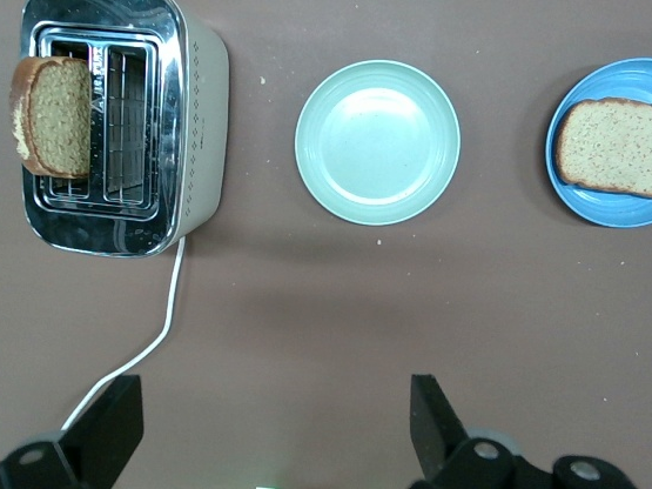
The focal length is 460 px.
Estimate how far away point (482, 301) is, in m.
0.599
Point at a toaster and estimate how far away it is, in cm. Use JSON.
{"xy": [158, 62], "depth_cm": 39.6}
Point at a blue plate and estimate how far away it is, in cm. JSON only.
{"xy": [649, 80], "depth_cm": 53.2}
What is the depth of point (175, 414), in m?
0.657
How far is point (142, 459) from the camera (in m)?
0.674
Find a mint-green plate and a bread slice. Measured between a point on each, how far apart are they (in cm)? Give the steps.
Mint-green plate: at (377, 135), depth ≈ 56.4 cm
Bread slice: at (51, 88), depth ≈ 38.2 cm
Gap in the image plane ≈ 30.4 cm
Depth gap = 56.4 - 38.2 = 18.2 cm
Straight-line distance = √(gap in the image plane² + depth gap²) = √(30.4² + 18.2²) = 35.4 cm
